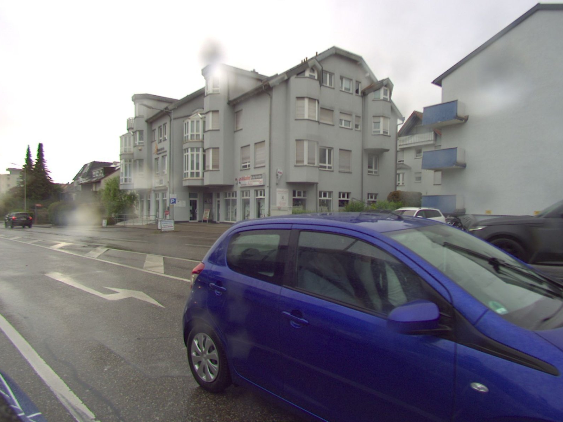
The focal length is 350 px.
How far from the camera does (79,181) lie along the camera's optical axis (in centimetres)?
7571

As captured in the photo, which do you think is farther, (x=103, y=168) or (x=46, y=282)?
(x=103, y=168)

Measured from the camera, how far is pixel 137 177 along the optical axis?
34.5 metres

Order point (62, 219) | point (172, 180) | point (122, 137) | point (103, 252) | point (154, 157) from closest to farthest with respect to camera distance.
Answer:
point (103, 252) < point (172, 180) < point (154, 157) < point (122, 137) < point (62, 219)

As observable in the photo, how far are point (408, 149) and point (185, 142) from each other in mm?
26181

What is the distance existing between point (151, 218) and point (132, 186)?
4.22 metres

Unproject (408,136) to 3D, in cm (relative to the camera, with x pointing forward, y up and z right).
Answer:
(4077, 841, 1483)

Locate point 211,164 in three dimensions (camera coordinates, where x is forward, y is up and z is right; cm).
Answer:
(2714, 353, -542)

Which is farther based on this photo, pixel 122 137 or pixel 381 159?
pixel 122 137

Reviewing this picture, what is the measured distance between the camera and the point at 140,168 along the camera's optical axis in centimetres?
3601

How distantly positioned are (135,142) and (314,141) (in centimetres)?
2036

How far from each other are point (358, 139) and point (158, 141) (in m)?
18.2

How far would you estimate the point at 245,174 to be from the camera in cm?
2605

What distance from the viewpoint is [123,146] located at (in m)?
35.9

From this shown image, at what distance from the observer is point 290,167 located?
77.1ft

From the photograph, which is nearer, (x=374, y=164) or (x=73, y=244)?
(x=73, y=244)

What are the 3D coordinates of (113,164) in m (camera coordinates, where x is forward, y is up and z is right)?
(71.68, 9.21, -34.19)

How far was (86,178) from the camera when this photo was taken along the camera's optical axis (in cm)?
7144

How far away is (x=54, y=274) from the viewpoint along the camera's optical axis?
833 cm

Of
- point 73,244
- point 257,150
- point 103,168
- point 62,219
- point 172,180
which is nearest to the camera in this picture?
point 73,244

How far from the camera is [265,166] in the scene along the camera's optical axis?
23772 mm

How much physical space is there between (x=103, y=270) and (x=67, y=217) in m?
38.1

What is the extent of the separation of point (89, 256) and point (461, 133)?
792 inches
